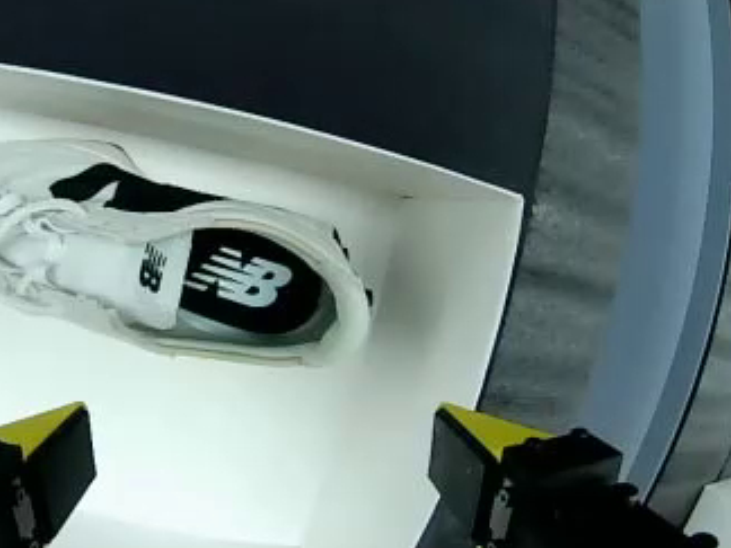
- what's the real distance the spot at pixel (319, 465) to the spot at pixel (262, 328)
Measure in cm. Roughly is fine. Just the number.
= 14
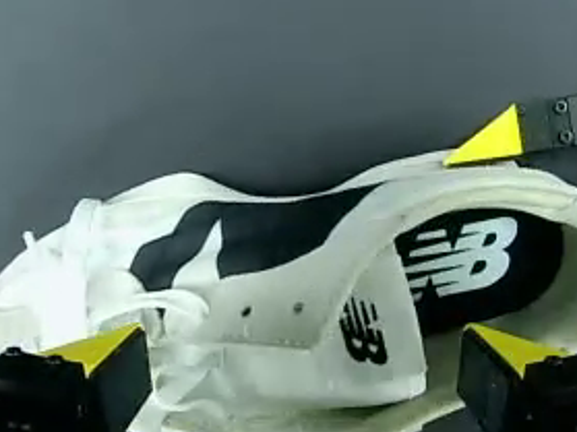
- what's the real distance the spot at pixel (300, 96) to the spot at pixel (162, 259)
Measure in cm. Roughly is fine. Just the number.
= 11
